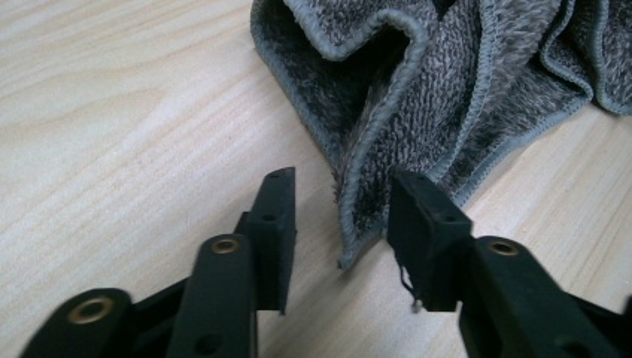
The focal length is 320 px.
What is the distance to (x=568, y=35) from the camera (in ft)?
0.512

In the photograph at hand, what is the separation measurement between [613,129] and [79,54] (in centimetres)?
24.1

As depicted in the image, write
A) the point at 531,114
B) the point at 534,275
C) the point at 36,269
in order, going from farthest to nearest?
the point at 531,114, the point at 36,269, the point at 534,275

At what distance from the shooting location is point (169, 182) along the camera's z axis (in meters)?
0.112

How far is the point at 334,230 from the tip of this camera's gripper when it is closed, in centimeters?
1.2

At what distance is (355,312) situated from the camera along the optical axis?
10.4cm

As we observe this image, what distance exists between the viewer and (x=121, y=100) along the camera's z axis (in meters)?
0.121

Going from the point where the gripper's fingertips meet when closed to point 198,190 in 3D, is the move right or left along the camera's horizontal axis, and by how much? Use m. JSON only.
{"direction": "left", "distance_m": 0.051}

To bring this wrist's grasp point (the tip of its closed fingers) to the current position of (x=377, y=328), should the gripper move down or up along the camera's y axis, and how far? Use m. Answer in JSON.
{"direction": "down", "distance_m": 0.042}

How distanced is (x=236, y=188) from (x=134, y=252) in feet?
0.123

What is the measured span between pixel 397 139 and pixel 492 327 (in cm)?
5.6

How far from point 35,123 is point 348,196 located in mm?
113

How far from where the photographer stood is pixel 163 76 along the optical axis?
0.128 meters

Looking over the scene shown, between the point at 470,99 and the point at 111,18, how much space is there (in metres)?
0.148

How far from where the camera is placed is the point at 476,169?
0.127 meters

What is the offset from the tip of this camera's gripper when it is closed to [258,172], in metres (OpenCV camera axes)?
(-0.031, -0.009, 0.006)

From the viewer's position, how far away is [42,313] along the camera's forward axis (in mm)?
91

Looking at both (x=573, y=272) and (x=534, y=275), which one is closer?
(x=534, y=275)

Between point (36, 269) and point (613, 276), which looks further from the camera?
point (613, 276)

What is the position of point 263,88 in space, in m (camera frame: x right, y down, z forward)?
(-0.021, -0.037, 0.133)

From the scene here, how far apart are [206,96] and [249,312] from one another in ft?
0.323

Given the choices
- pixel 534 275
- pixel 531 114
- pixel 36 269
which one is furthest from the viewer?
pixel 531 114

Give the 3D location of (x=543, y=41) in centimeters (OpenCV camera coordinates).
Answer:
(10.9, -6.5, 15.2)

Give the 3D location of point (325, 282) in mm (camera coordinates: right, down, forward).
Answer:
(4, 34, 107)

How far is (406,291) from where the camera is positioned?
4.31 inches

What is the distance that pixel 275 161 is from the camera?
12.1 cm

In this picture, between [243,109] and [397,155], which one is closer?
[397,155]
